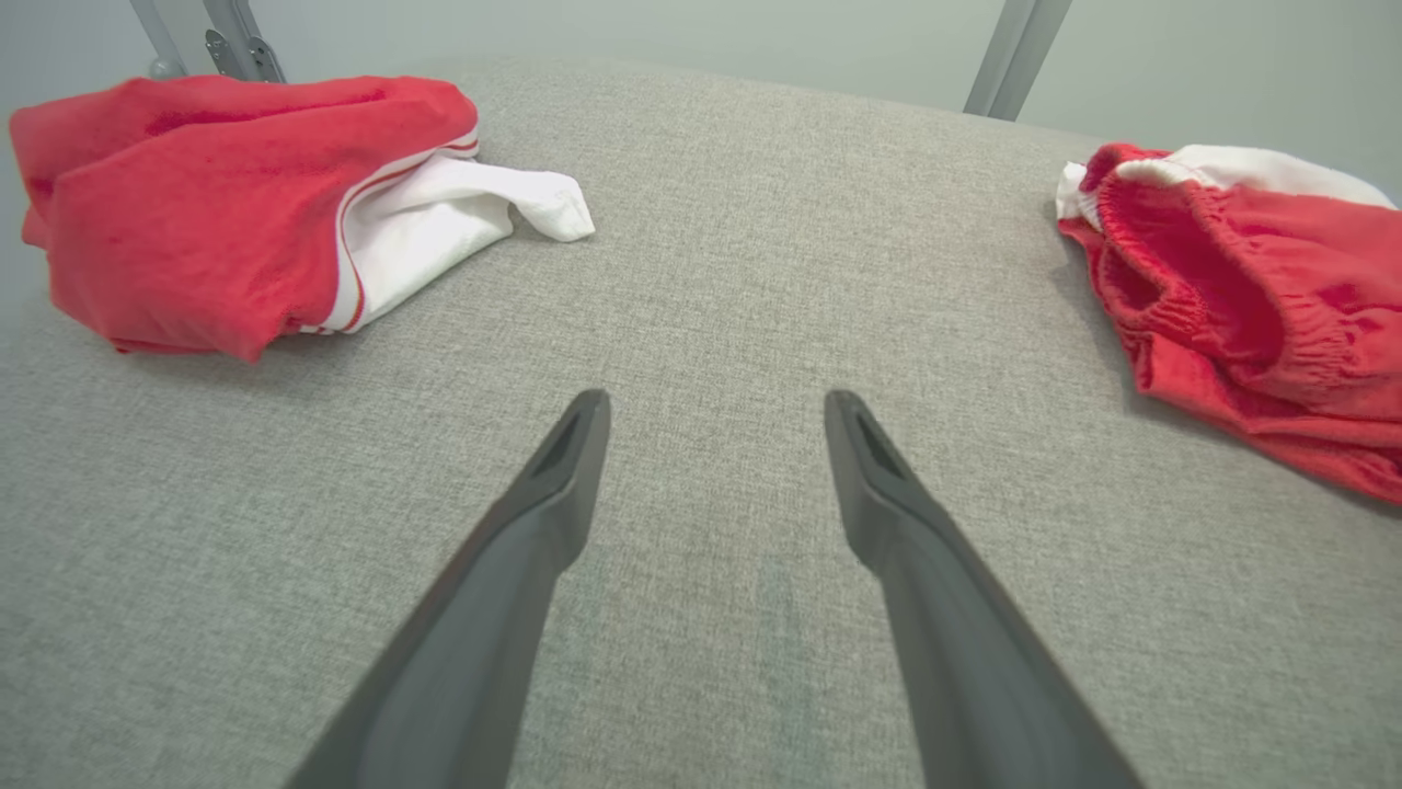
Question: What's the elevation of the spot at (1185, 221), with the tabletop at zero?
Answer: 39 mm

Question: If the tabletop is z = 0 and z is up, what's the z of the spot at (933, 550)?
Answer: 74 mm

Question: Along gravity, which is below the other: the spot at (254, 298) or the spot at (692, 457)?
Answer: the spot at (692, 457)

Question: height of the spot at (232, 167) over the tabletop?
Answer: 55 mm

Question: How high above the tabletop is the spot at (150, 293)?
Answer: 41 mm

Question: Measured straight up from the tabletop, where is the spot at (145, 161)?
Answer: 64 mm

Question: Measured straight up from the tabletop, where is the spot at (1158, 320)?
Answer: 21 mm

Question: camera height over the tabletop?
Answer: 143 mm

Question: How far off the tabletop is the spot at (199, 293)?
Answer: 40 mm

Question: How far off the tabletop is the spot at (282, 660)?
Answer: 0 mm

